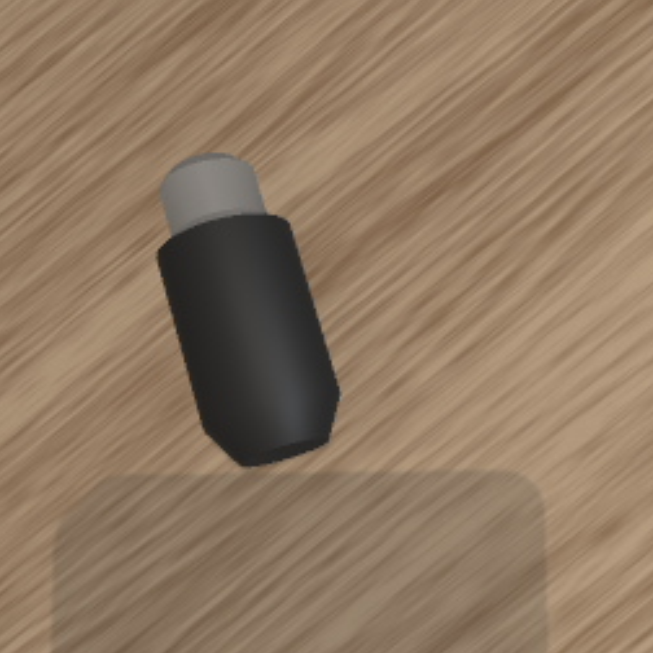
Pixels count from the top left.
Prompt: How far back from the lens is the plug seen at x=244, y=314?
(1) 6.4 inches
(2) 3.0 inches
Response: (1) 6.4 inches

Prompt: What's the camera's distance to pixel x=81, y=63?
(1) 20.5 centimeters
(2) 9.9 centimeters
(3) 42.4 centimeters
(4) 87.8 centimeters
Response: (1) 20.5 centimeters

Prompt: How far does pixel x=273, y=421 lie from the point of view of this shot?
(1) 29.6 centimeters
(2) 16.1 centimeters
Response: (2) 16.1 centimeters

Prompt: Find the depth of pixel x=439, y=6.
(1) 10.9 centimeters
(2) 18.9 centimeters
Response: (2) 18.9 centimeters

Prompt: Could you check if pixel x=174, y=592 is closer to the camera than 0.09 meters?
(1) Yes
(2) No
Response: (2) No

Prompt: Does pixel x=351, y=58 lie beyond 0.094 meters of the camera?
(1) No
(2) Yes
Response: (2) Yes

